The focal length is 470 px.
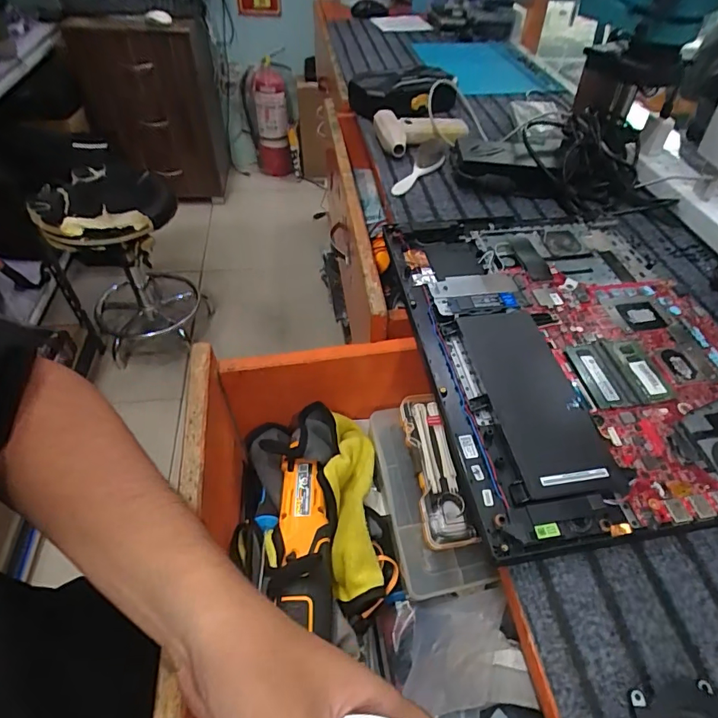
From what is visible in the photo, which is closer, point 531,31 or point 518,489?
point 518,489

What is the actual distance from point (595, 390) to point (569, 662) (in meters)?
0.20

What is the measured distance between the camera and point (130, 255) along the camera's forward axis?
1.30m

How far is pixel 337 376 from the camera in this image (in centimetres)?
48.4

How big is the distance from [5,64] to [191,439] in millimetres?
1722

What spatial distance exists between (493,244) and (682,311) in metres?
0.20

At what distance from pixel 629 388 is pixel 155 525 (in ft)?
1.18

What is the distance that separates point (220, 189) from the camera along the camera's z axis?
2.13 m

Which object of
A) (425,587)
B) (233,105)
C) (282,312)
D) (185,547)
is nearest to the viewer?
(185,547)

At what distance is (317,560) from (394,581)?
0.09m

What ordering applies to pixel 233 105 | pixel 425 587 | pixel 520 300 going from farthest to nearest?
pixel 233 105 → pixel 520 300 → pixel 425 587

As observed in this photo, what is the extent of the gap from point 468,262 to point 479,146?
0.26m

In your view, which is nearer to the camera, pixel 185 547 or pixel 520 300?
pixel 185 547

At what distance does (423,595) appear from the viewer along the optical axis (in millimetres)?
394

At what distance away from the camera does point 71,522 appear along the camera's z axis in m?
0.27

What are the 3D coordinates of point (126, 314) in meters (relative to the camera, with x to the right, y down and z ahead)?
(-0.744, -0.139, 1.570)

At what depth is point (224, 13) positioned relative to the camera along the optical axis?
2149 millimetres

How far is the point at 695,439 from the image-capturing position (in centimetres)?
34.8

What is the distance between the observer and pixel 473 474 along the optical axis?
334 millimetres

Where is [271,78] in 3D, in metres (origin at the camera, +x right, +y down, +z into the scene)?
(-0.368, -1.193, 2.090)

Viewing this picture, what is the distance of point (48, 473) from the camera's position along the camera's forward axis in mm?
277

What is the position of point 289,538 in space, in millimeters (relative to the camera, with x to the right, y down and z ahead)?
(-61, 163, 419)

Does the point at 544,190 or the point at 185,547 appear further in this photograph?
the point at 544,190
